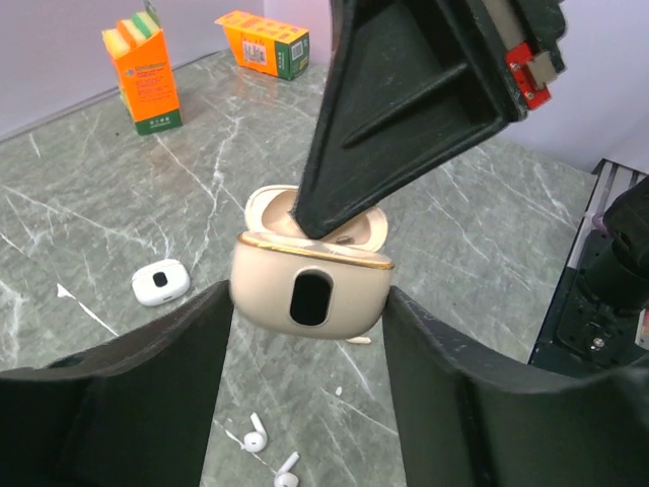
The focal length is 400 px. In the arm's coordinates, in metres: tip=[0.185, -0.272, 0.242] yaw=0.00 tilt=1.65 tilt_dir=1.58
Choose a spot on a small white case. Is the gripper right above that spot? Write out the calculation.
Small white case: pixel (160, 282)
Going straight down, the gripper lands at: (307, 293)
Offset right in the picture ≈ -0.143 m
Offset up in the picture ≈ 0.152 m
Picture right, in the arm's axes = (cos(yaw), sin(yaw)) = (cos(0.00), sin(0.00)) = (1.000, 0.000)
Picture up, in the arm's axes = (-sin(yaw), cos(yaw)) = (0.000, 1.000)
Move = offset right * picture right + offset up * picture up = -0.143 * (1.000, 0.000) + 0.152 * (0.000, 1.000) = (-0.143, 0.152) m
Target = tip + move = (0.185, -0.272) + (-0.143, 0.152) = (0.042, -0.120) m
Length of the move = sqrt((-0.143)^2 + 0.152^2) = 0.209 m
Lined up (within 0.02 m)? 0.209 >= 0.02, so no
